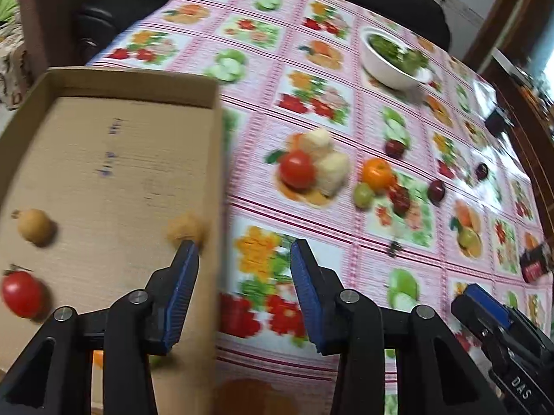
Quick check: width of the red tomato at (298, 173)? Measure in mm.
roughly 32 mm

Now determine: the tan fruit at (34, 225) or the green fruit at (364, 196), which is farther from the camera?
the green fruit

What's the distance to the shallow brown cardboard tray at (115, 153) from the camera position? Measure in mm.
roughly 220 mm

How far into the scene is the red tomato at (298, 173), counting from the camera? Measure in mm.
roughly 226 mm

